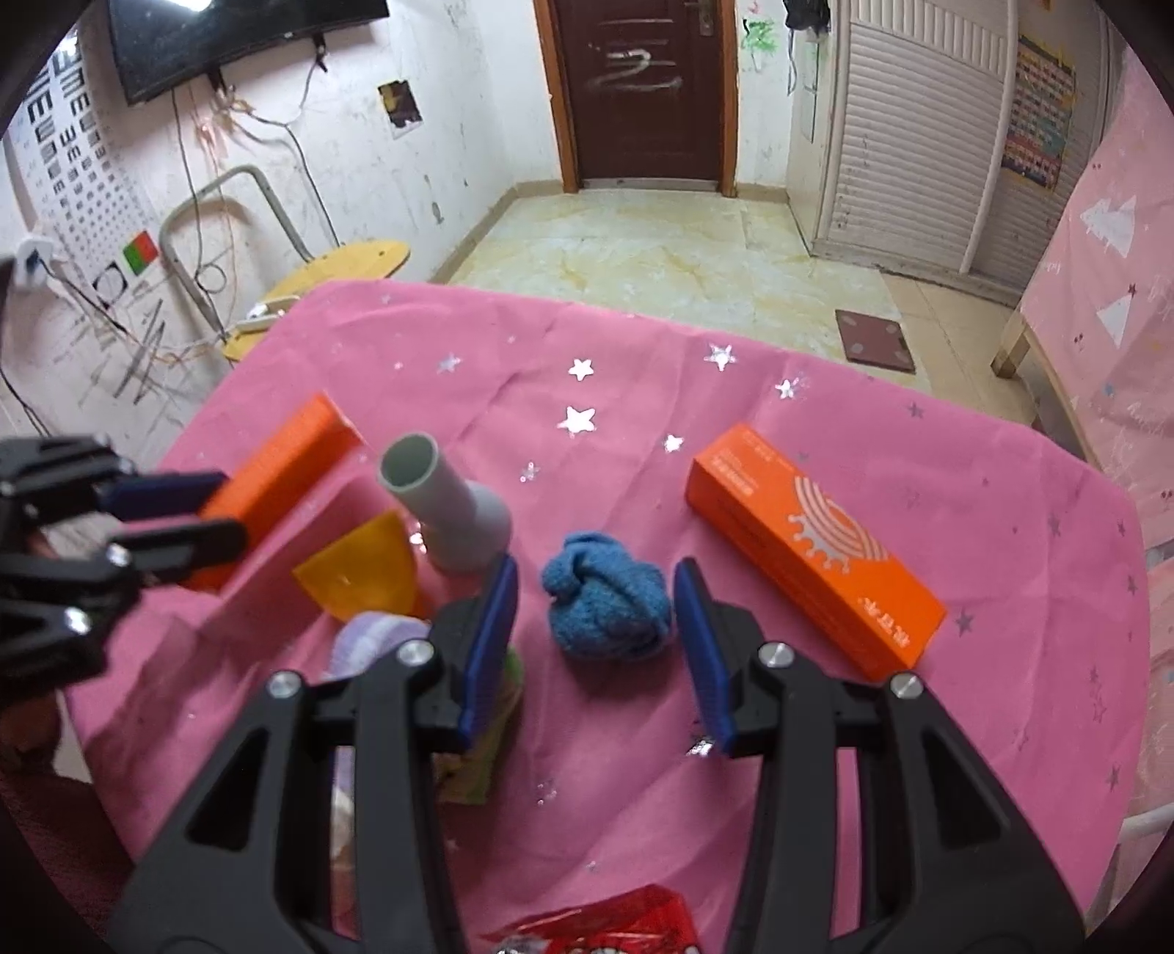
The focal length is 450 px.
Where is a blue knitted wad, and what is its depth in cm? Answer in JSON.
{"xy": [613, 610], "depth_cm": 10.7}
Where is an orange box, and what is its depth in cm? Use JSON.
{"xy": [764, 505], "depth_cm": 12.4}
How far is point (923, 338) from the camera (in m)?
1.258
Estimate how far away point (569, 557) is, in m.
0.116
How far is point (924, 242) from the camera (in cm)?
133.6
